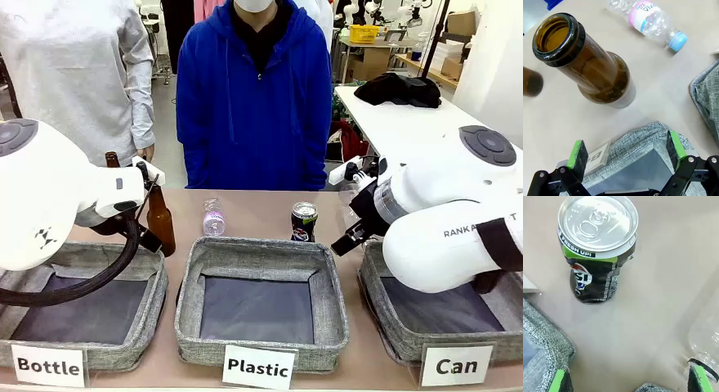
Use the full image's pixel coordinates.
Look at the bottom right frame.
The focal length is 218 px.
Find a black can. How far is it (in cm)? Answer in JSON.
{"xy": [595, 243], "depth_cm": 13.4}
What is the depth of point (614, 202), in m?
0.138
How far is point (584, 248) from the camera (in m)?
0.133
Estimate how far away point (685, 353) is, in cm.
26.8
